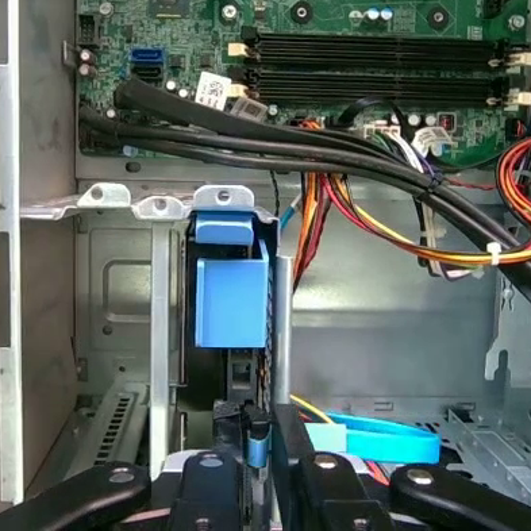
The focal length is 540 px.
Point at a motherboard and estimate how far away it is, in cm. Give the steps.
Location: (279, 3)
Edge pixels: (78, 16), (526, 24)
Size in pixels = √((526 − 78)² + (24 − 16)²) = 448 px
True size ≈ 24.2 cm
Distance from the camera = focal length × true size / size in pixels = 540 × 24.2 / 448 = 29.2 cm
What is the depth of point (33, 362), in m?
0.222
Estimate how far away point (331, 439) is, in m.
0.152
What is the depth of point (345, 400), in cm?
31.8
